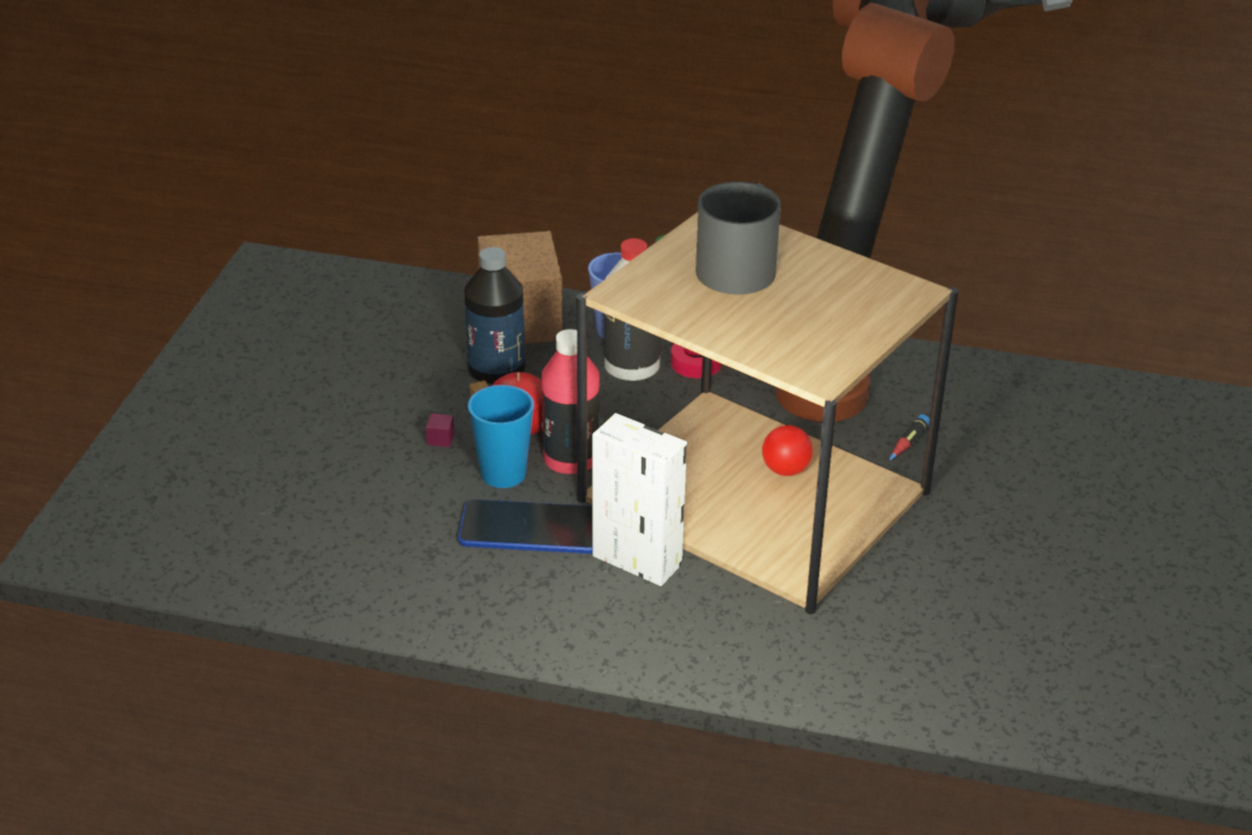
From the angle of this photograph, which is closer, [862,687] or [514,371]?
[862,687]

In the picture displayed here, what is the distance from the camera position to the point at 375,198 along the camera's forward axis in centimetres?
424.7

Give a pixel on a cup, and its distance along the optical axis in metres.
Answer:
[502, 433], 2.081 metres

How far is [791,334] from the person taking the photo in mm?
1911

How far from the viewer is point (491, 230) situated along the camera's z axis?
13.611ft

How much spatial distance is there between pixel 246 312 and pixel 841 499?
0.80 meters

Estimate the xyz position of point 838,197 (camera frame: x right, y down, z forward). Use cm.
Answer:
(23.6, -24.5, 213.0)

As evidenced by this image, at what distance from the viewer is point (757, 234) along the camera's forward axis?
1927mm

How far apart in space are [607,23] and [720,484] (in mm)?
3028

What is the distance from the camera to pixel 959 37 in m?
4.92

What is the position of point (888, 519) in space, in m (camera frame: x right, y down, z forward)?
(0.286, 0.111, 2.091)

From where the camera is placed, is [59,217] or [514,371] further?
[59,217]

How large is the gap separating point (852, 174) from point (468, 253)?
6.709ft

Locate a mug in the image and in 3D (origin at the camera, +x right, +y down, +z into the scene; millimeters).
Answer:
(737, 238), at (112, -180, 1925)

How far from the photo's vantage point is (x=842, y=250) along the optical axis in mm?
2036

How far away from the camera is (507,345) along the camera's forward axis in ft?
7.43

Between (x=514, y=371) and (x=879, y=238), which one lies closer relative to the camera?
(x=514, y=371)

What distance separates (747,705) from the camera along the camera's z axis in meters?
1.88

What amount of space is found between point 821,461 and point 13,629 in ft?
5.85
